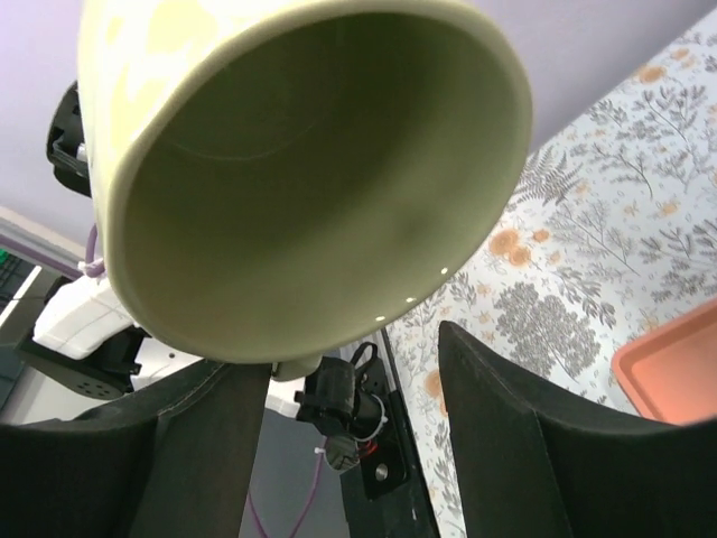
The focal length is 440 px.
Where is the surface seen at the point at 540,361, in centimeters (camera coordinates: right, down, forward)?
(20.7, 10.0, 50.0)

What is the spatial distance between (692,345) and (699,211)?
161 mm

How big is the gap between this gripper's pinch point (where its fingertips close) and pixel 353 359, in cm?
57.3

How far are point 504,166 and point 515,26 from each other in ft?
2.060

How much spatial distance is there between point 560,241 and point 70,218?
2.380 feet

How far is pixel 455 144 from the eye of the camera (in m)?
0.112

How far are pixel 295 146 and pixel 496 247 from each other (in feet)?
1.746

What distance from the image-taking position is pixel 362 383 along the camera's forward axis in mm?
670

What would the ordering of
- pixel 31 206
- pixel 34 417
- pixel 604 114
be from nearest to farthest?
1. pixel 604 114
2. pixel 31 206
3. pixel 34 417

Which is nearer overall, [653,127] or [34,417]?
[653,127]

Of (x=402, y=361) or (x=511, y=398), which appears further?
(x=402, y=361)

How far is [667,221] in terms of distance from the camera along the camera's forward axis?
0.479 metres

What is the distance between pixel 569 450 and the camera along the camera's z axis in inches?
2.20

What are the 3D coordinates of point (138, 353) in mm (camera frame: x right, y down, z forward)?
(-249, 90, 494)

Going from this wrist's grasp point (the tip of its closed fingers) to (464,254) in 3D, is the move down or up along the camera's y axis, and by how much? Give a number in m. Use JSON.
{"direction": "up", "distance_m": 0.024}

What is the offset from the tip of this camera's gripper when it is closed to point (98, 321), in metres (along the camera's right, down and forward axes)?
(-0.237, 0.024, 0.250)

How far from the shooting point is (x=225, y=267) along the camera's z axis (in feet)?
0.409

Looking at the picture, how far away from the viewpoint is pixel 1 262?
2.157 metres

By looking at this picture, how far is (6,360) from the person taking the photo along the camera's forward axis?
6.901ft

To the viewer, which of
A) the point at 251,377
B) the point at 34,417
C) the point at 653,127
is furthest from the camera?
the point at 34,417

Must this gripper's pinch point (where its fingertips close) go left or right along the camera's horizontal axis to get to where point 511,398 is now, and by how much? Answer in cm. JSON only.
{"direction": "right", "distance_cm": 3.0}

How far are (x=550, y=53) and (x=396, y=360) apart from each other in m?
0.503

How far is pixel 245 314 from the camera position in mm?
114

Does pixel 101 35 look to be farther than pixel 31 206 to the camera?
No

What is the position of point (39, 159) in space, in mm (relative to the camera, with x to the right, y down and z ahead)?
(-456, -163, 622)

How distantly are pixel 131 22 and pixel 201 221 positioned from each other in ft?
0.202

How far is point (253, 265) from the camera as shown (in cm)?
13.1
